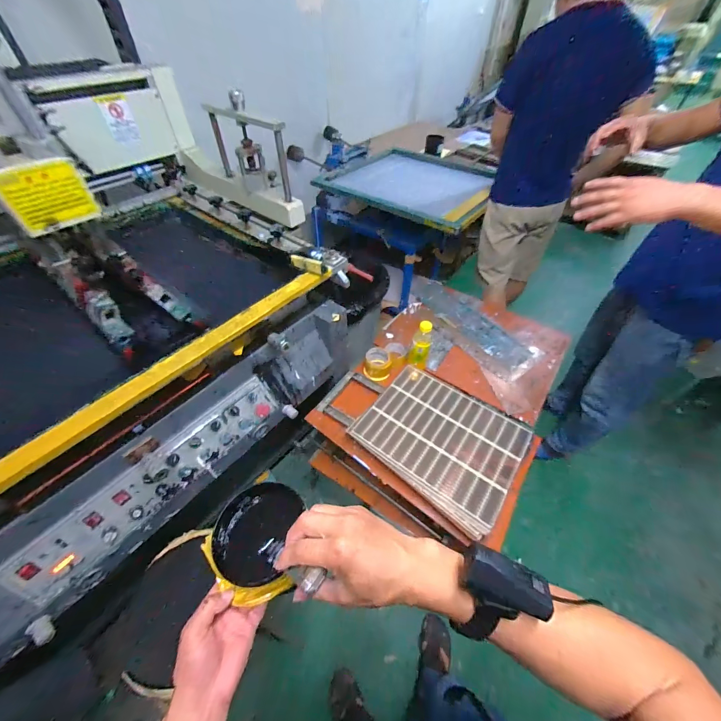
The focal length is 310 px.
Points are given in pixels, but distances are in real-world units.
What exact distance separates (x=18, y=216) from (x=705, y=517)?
233.7 cm

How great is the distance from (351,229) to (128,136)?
1.30 metres

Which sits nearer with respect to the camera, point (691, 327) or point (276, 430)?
point (691, 327)

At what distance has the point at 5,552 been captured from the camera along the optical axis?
0.56 meters

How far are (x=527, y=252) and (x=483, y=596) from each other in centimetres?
185.4

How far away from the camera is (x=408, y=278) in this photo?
6.354ft

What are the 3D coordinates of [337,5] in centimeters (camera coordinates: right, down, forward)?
(-13.7, -210.5, 185.5)

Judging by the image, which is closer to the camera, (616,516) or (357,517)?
(357,517)

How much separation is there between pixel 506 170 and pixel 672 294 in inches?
33.32

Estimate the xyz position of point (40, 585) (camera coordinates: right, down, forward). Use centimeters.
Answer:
(-62.6, 44.0, 61.1)

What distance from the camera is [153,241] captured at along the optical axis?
4.058 feet

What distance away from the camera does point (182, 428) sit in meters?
0.75

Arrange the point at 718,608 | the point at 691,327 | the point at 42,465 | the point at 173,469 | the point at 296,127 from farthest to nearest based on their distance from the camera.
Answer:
1. the point at 296,127
2. the point at 718,608
3. the point at 691,327
4. the point at 173,469
5. the point at 42,465

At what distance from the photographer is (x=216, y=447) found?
0.83 meters

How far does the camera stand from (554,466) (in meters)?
1.59

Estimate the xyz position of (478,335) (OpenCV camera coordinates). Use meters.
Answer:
(0.489, -0.104, 1.297)

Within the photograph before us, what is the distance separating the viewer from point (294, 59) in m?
1.83

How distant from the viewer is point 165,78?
3.364 ft

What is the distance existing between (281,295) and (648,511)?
6.131 feet

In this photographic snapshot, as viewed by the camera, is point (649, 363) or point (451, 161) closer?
point (649, 363)

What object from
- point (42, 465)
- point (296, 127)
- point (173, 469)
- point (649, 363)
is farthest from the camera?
point (296, 127)

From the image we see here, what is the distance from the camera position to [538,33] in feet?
3.69

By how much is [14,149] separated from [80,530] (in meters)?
0.74
